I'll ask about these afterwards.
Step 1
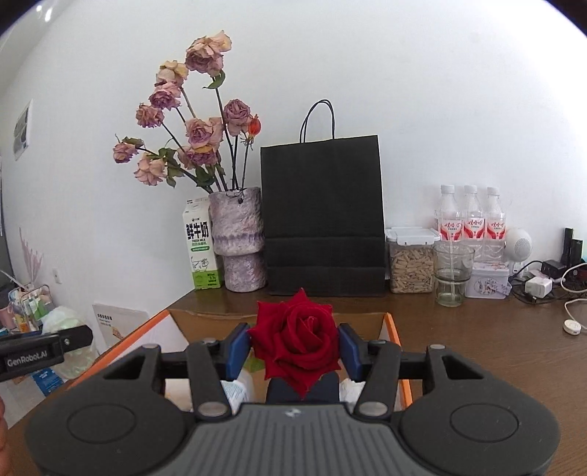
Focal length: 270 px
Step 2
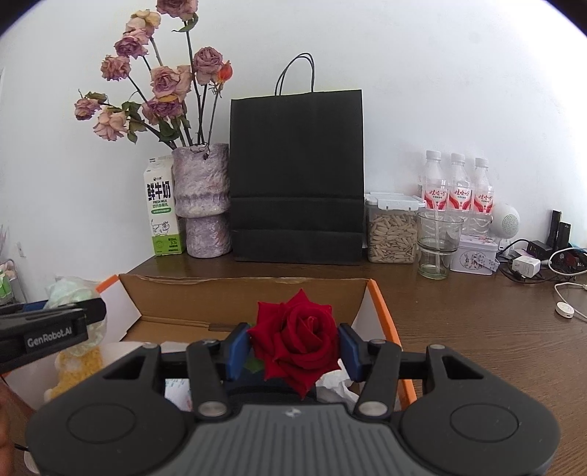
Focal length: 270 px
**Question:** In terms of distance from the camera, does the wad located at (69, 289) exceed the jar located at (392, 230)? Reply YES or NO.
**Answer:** NO

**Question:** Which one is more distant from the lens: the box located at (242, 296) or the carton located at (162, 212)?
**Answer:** The carton

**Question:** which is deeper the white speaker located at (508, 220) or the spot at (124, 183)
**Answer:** The spot at (124, 183)

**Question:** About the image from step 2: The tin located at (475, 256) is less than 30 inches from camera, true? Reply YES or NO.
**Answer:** YES

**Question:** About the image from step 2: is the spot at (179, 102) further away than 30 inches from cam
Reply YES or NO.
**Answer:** NO

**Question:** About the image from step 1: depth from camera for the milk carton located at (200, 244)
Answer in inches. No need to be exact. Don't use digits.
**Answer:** Twenty-seven inches

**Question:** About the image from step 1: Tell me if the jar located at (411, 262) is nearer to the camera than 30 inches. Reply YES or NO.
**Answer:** YES

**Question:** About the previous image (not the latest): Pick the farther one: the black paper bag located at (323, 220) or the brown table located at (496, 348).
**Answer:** The black paper bag

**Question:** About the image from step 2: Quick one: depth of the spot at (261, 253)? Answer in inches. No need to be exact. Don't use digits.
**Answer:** Twenty-two inches

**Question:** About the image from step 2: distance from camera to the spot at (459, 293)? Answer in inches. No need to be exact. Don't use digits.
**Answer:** Sixteen inches

